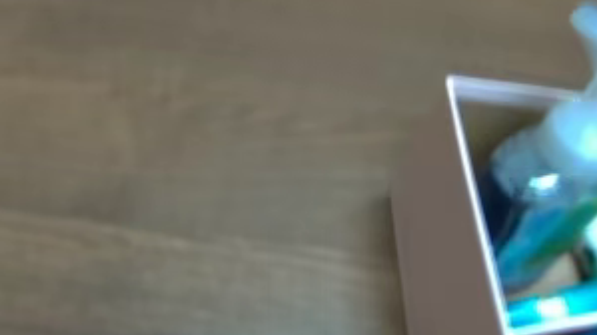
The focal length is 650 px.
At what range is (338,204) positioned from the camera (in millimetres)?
428

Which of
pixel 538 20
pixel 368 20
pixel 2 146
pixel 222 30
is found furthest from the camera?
pixel 538 20

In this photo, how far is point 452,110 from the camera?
0.353m

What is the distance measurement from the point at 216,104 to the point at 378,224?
0.145 m

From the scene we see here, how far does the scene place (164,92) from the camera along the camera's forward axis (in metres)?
0.467

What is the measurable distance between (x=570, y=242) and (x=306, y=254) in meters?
0.149

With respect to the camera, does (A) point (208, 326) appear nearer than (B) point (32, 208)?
Yes

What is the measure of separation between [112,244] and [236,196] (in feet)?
0.279

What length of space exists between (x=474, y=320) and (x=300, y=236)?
13.8 centimetres

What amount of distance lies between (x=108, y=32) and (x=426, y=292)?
12.28 inches

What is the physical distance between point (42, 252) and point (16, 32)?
20.2 cm

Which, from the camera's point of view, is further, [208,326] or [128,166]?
[128,166]

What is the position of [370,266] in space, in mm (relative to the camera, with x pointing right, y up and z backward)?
(43, -61, -400)

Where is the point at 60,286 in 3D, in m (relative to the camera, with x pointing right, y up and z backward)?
(-0.132, -0.066, -0.349)

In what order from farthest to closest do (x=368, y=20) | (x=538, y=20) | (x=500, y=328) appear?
(x=538, y=20) → (x=368, y=20) → (x=500, y=328)

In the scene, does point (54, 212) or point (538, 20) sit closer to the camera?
point (54, 212)

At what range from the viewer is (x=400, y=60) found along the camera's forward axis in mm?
545

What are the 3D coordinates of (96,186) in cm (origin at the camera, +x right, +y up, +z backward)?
(-12.7, -1.2, -39.9)

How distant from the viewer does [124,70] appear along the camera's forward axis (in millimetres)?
475

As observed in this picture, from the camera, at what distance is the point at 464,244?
1.024 ft

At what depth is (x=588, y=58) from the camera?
597mm

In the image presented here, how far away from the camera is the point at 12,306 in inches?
13.18

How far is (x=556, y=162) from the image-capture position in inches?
12.74
